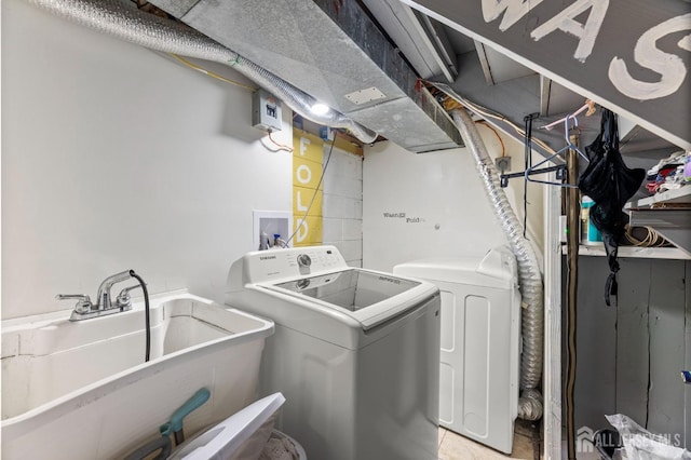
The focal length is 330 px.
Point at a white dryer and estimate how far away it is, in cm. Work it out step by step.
Position in the image: (477, 343)
Endpoints: (469, 257), (488, 445)
Span in pixels = sqrt((488 - 469)^2 + (445 - 257)^2) = 189 px
True span: about 86.1 cm
Depth = focal length * true span / span in pixels = 330 * 86.1 / 189 = 150.3 cm
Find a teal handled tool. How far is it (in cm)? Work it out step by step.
Position in the image: (181, 415)
Endpoints: (165, 436), (205, 389)
Span in pixels = sqrt((205 - 165)^2 + (436 - 389)^2) = 62 px
True span: about 15.0 cm
Depth = focal length * true span / span in pixels = 330 * 15.0 / 62 = 79.8 cm
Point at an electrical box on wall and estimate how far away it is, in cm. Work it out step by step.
Position in the image: (266, 111)
Endpoints: (260, 90), (270, 130)
Span in pixels = sqrt((270 - 260)^2 + (130 - 90)^2) = 41 px
True span: about 18.9 cm
Depth = focal length * true span / span in pixels = 330 * 18.9 / 41 = 152.1 cm
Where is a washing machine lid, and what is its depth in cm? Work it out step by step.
Position in the image: (355, 294)
Endpoints: (260, 285), (431, 296)
Span in pixels = sqrt((431 - 260)^2 + (296 - 285)^2) = 171 px
True span: about 65.3 cm
Depth = focal length * true span / span in pixels = 330 * 65.3 / 171 = 126.0 cm
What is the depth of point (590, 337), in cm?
130.2
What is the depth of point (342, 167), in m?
2.198
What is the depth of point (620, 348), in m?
1.256
